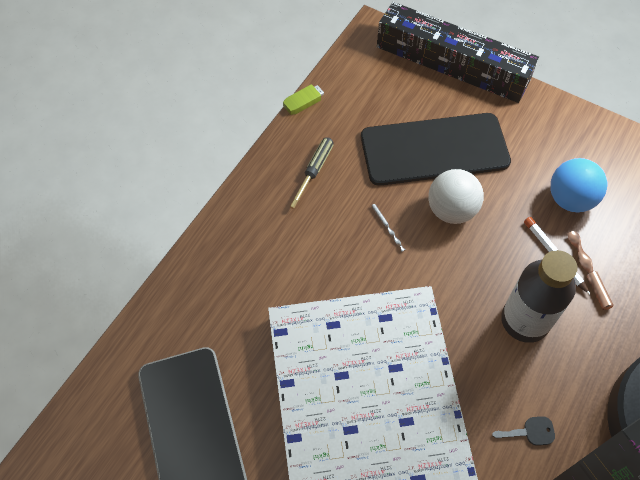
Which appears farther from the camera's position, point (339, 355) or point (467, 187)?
point (467, 187)

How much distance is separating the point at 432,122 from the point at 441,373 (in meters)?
0.302

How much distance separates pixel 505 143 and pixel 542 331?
0.234 meters

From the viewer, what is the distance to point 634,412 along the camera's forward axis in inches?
26.03

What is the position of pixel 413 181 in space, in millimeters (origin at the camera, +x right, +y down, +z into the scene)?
(103, -64, 818)

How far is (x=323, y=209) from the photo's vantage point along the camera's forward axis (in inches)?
31.61

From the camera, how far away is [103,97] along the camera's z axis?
1889 mm

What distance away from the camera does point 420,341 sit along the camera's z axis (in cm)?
70.8

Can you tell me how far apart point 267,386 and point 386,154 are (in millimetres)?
290

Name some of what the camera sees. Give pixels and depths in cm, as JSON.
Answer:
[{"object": "plug", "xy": [303, 99], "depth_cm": 86.2}, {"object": "ball", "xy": [578, 185], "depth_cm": 75.7}]

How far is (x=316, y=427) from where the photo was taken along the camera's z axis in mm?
669

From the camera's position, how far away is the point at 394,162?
822mm

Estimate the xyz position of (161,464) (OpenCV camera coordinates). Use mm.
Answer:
(-142, 201, 666)

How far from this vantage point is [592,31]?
1.995 m

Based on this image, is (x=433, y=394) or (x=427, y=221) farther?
(x=427, y=221)

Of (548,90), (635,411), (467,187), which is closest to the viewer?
(635,411)

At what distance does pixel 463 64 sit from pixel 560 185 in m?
0.194

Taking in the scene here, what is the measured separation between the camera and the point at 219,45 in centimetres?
197.3
